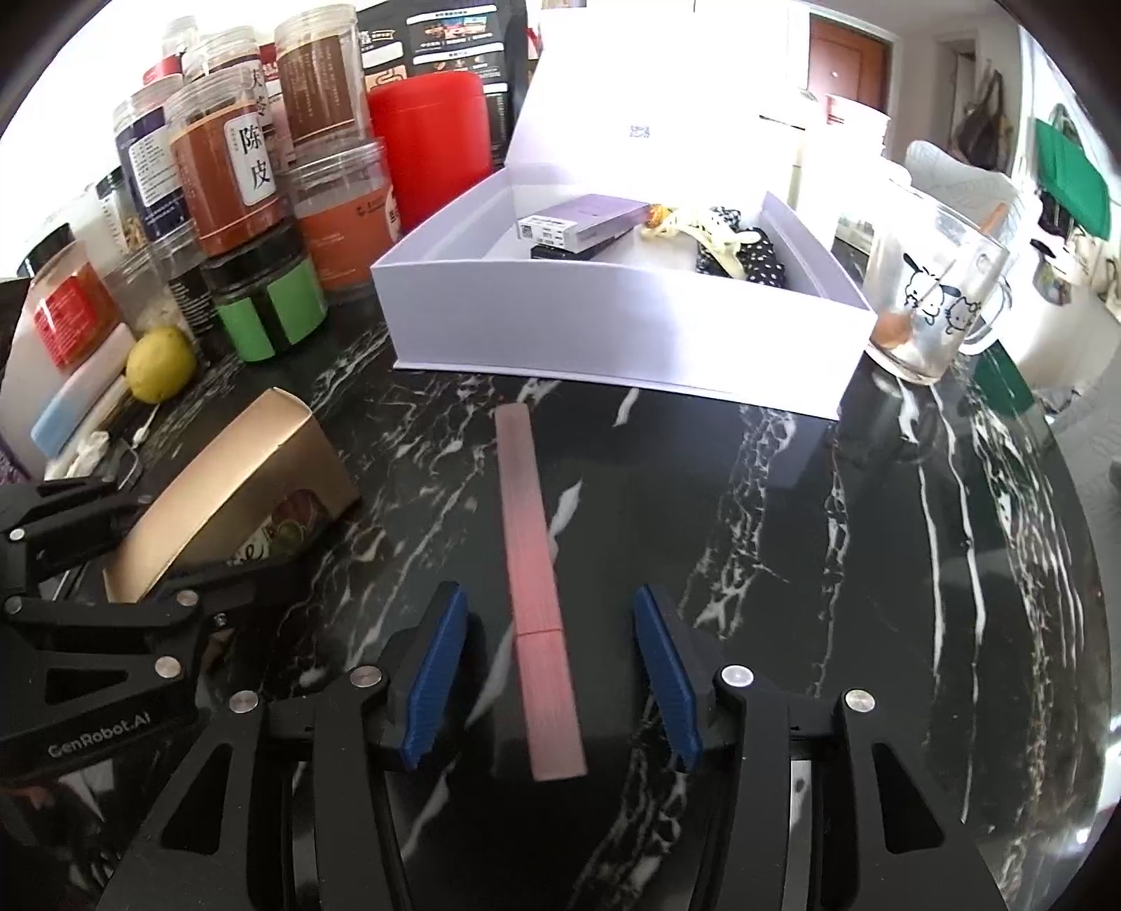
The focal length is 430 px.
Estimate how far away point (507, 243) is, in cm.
29.5
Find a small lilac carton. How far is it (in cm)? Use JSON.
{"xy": [582, 218], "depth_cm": 23.5}
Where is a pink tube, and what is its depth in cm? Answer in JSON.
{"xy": [537, 589], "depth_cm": 13.1}
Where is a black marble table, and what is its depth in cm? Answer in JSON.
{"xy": [876, 561], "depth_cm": 12.6}
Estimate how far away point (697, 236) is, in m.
0.244
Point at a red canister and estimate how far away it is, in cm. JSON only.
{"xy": [428, 148], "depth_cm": 23.5}
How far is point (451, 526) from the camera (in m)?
0.147
